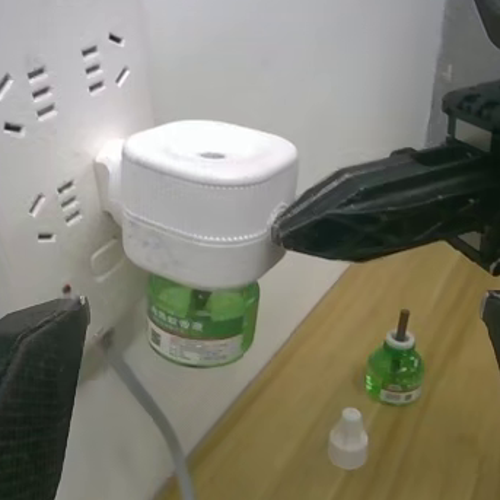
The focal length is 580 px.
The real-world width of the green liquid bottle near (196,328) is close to 3.7 cm.
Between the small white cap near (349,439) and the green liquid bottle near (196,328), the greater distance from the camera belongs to the small white cap.
